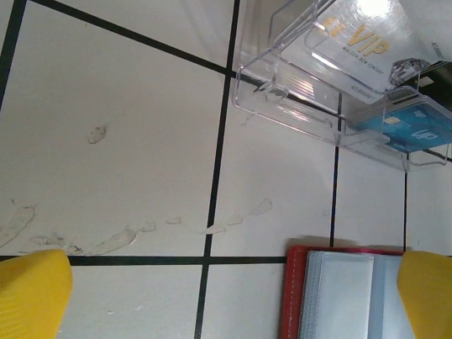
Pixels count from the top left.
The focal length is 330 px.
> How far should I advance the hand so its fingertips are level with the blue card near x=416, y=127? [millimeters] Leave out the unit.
148
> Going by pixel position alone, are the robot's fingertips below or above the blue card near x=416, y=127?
below
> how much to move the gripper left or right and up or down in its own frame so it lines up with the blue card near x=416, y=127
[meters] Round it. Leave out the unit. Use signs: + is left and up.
[-0.13, -0.02]
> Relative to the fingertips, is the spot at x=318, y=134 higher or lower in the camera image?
higher
